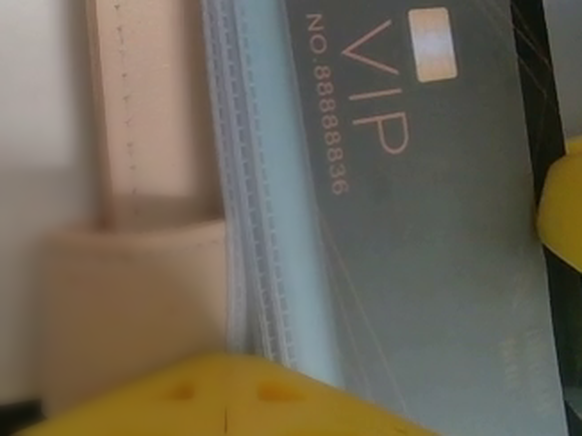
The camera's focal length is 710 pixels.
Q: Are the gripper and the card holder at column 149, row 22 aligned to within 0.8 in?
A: No
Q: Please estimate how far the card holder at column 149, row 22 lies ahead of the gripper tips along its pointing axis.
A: About 1.0 in
